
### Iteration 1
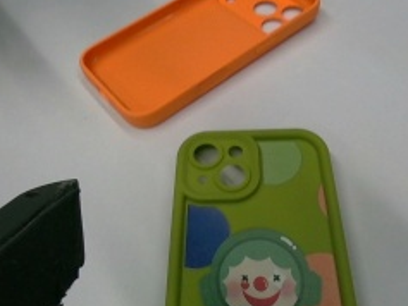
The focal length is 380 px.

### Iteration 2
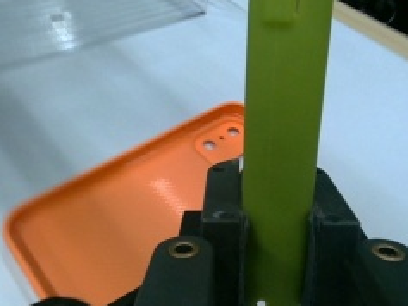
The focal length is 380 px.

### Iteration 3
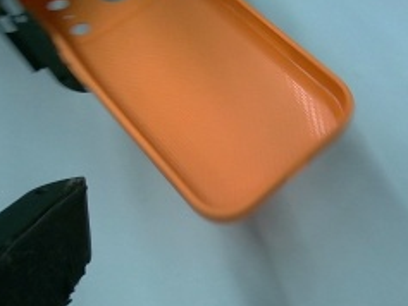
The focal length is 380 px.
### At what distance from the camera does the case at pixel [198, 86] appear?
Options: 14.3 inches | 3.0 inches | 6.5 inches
6.5 inches

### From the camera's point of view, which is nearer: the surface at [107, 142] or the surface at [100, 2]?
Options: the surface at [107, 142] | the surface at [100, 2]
the surface at [100, 2]

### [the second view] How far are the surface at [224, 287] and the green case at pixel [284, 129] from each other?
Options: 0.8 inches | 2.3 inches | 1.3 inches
1.3 inches

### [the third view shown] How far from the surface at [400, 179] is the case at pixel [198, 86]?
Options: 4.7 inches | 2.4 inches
4.7 inches

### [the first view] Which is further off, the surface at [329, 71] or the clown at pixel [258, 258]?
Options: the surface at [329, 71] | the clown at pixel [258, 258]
the surface at [329, 71]

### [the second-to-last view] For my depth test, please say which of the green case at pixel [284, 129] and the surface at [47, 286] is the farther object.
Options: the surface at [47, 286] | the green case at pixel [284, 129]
the surface at [47, 286]

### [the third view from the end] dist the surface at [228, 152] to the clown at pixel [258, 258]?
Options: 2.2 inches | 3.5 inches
2.2 inches

